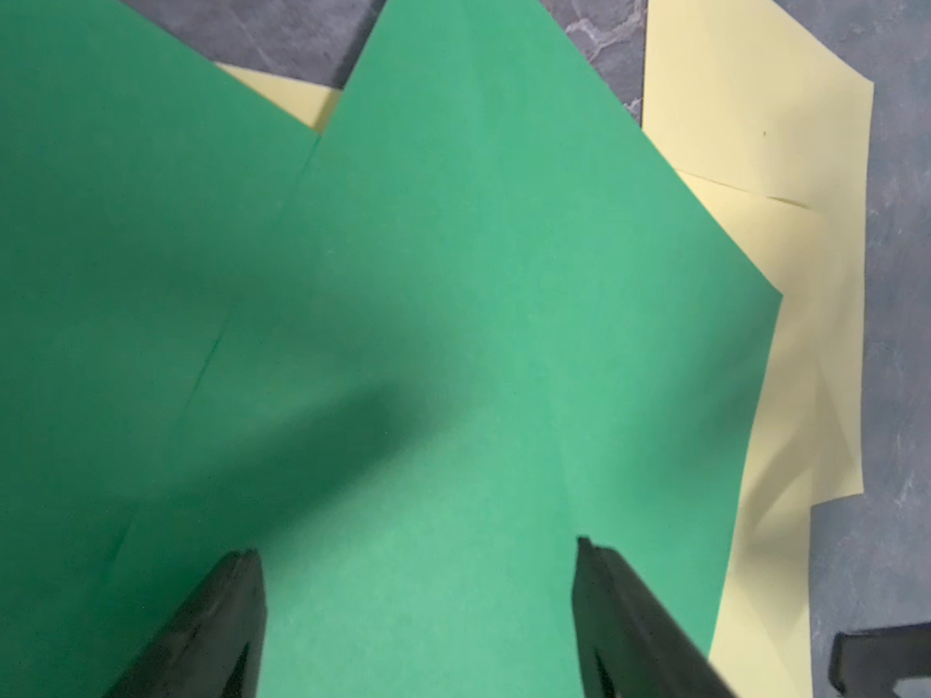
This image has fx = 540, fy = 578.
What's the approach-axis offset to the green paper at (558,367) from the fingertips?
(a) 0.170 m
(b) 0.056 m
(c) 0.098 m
b
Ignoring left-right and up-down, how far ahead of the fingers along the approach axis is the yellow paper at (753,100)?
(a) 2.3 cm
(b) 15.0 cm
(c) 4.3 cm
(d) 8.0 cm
b
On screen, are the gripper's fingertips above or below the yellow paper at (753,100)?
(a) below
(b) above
a
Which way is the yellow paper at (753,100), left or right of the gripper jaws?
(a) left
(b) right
b
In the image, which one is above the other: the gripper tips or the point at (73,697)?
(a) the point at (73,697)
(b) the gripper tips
b
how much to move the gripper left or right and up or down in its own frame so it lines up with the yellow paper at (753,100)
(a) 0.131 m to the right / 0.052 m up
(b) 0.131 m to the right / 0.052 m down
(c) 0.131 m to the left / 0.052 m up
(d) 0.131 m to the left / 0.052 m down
a
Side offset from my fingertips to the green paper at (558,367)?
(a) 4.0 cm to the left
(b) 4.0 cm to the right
b
